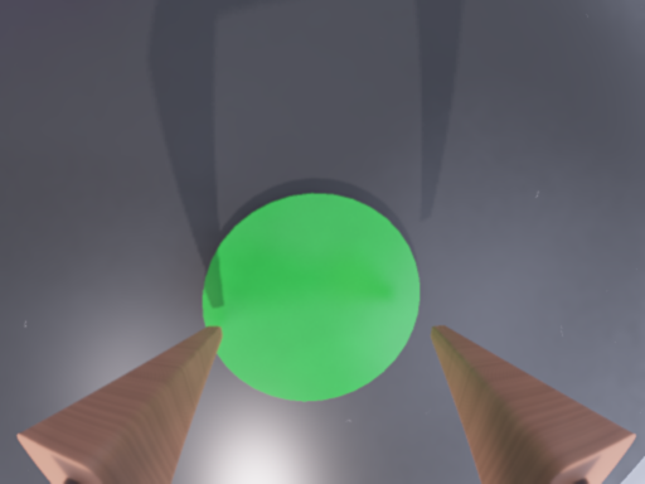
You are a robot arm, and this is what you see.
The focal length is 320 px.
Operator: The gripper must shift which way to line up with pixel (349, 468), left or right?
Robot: right
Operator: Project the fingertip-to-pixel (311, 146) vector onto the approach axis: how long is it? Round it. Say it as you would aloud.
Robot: one inch
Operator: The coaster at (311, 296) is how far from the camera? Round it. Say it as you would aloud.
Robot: five inches
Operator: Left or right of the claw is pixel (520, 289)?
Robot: right
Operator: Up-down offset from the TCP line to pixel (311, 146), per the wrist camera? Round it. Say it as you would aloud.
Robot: up: three inches
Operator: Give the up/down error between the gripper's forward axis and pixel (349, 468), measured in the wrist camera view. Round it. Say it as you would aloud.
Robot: down: four inches
